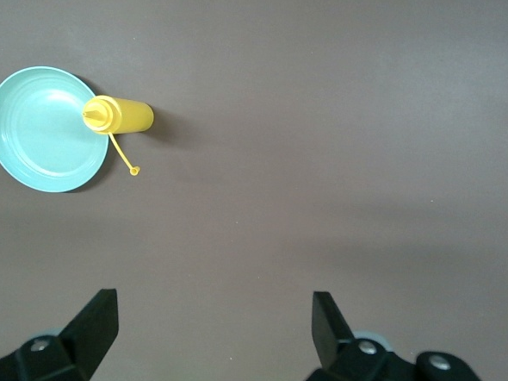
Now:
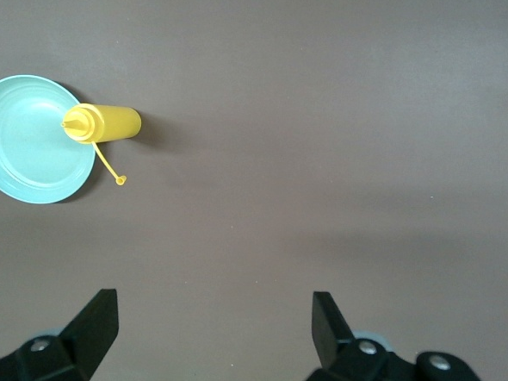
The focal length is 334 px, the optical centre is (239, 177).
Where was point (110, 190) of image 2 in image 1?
[120, 182]
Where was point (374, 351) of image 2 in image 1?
on the gripper
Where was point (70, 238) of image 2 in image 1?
[78, 227]
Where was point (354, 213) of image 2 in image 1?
[356, 213]
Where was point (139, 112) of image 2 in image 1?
[152, 107]
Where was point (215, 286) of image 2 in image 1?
[218, 280]
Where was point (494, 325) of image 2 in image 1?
[488, 328]
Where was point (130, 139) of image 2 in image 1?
[142, 132]
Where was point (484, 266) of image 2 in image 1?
[480, 270]
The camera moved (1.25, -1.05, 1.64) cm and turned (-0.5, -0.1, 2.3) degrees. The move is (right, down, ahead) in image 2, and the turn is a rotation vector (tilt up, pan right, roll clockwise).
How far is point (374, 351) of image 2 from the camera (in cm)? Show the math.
In image 1: it moves with the camera, so can't triangulate
Estimated depth ≈ 10.1 cm
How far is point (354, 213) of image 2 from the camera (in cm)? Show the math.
In image 1: (356, 213)
Lens distortion: small
Without the rotation = (356, 213) rotated by (0.5, 0.1, -2.3) degrees = (358, 205)
Parallax in y = 205 - 213 = -8 px, too small to triangulate
Estimated depth ≈ 53.4 cm
